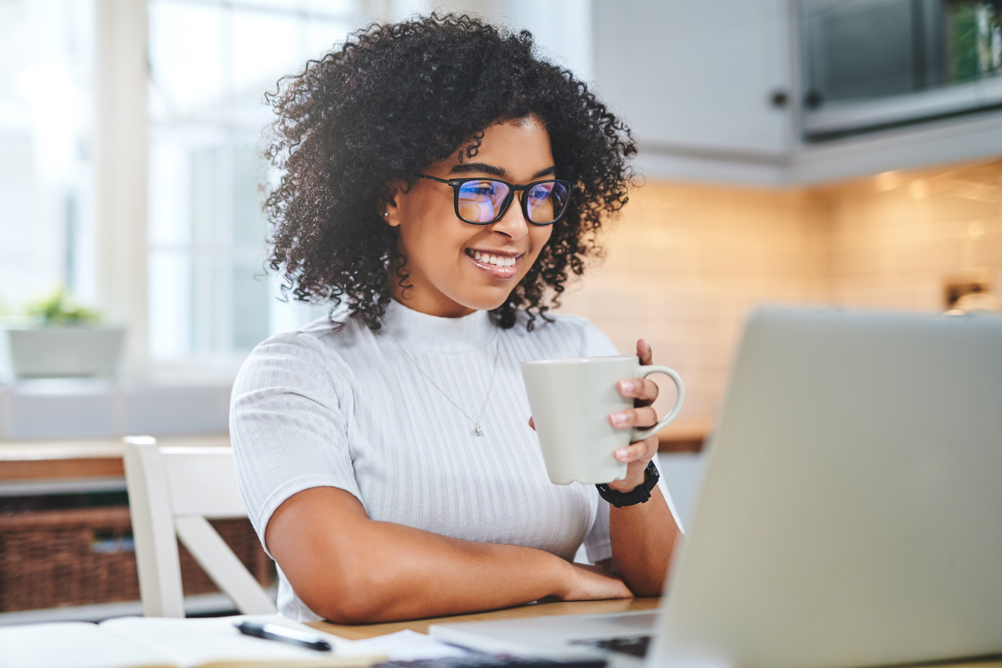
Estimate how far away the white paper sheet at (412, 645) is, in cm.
72.3
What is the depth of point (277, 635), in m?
0.679
